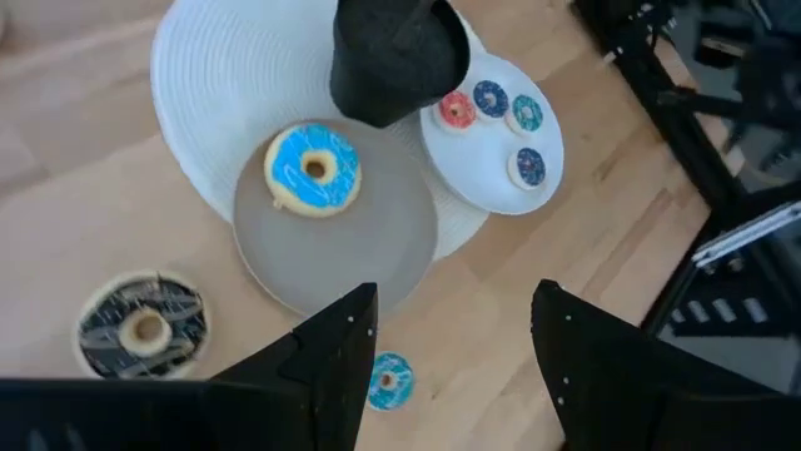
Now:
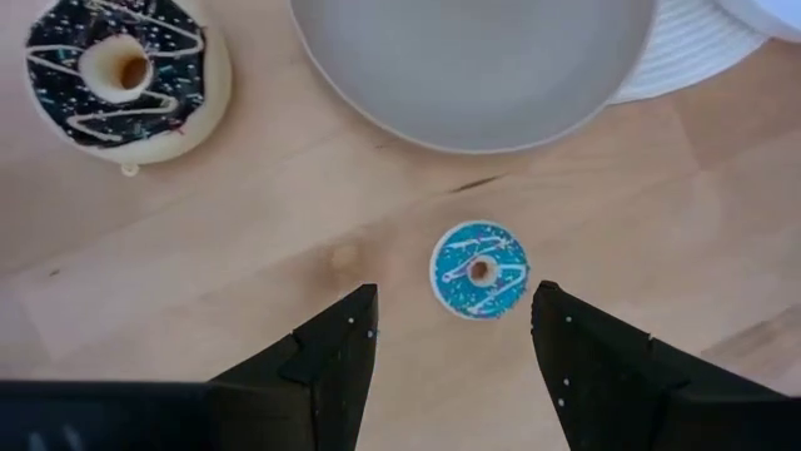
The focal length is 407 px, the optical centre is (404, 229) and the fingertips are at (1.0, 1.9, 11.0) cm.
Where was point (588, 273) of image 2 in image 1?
[445, 360]
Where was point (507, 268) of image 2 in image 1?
[401, 374]
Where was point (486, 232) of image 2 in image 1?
[385, 359]
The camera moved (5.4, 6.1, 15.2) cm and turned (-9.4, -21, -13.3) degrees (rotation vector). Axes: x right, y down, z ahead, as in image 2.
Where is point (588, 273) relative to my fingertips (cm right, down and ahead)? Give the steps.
Same point in image 1: (445, 360)
Lens distortion: small
Without the rotation = (445, 360) rotated by (9.4, 21, 13.3) degrees = (576, 322)
Parallax in y = 322 - 273 = 49 px
Pixels from centre = 322 - 229 = 93 px
Depth = (focal length * move down - pixels from centre * move ahead) / parallax = (407 * 6.1 - 93 * 15.2) / 49 = (2482.7 - 1413.6) / 49 = 1069.1 / 49 = 21.8 cm
Right of the camera: about 10.0 cm
Down from the camera: about 2.4 cm
Offset = (right, down, depth) - fingertips = (10.0, 2.4, 21.8) - (1.0, 1.9, 11.0) = (9.0, 0.5, 10.8) cm
Would closing now pinch that exact spot? no
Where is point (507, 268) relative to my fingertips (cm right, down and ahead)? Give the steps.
Same point in image 1: (401, 374)
Lens distortion: small
Without the rotation = (401, 374) rotated by (9.4, 21, 13.3) degrees = (525, 321)
Parallax in y = 321 - 268 = 53 px
Pixels from centre = 321 - 229 = 92 px
Depth = (focal length * move down - pixels from centre * move ahead) / parallax = (407 * 6.1 - 92 * 15.2) / 53 = (2482.7 - 1398.4) / 53 = 1084.3 / 53 = 20.5 cm
Right of the camera = (x - centre x) * depth / focal length = (507 - 404) * 20.5 / 407 = 5.2 cm
Down from the camera = (y - centre y) * depth / focal length = (268 - 229) * 20.5 / 407 = 2.0 cm
Offset = (right, down, depth) - fingertips = (5.2, 2.0, 20.5) - (1.0, 1.9, 11.0) = (4.2, 0.1, 9.5) cm
Would closing now pinch that exact spot? no
